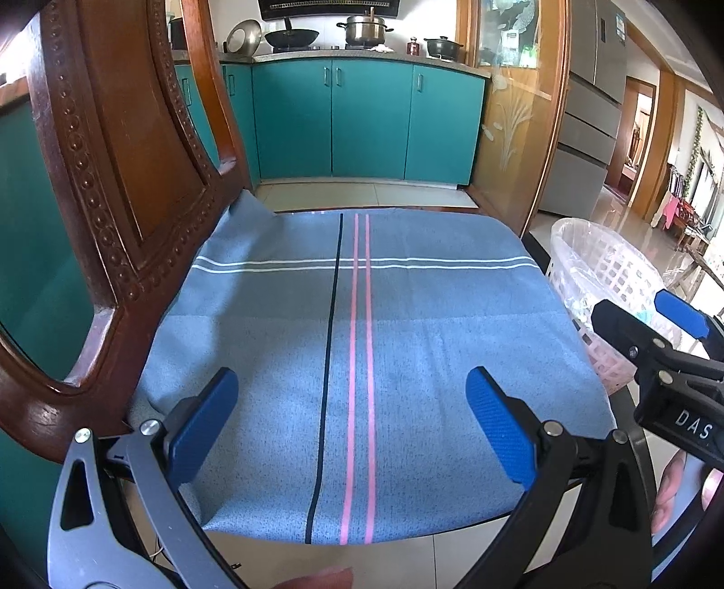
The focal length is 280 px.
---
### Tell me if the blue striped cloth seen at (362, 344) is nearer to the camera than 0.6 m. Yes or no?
Yes.

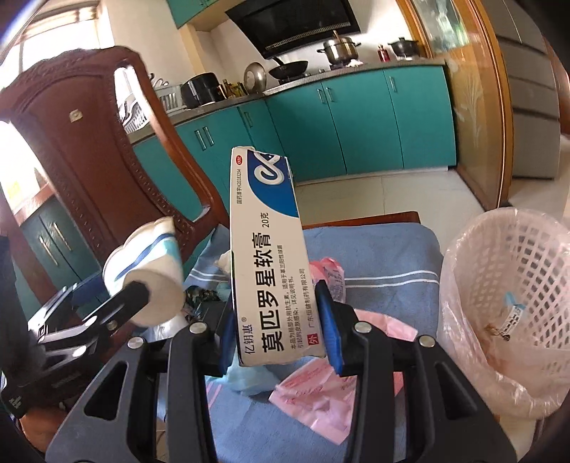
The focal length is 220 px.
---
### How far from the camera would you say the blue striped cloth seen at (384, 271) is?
About 0.269 m.

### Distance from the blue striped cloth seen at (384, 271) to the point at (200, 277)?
About 0.342 m.

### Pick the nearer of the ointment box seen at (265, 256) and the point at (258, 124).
The ointment box seen at (265, 256).

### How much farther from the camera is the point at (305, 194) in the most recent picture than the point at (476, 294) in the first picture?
1.293 m.

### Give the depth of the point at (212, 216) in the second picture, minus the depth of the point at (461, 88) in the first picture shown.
-0.669 m.

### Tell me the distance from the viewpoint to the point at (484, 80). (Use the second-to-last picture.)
About 1.071 m.

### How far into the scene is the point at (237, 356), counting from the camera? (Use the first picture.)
About 0.224 m.

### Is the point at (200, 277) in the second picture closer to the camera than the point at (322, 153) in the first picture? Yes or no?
Yes.

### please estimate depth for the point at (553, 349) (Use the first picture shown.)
About 0.218 m.

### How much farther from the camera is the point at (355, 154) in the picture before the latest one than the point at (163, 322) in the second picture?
1.289 m.

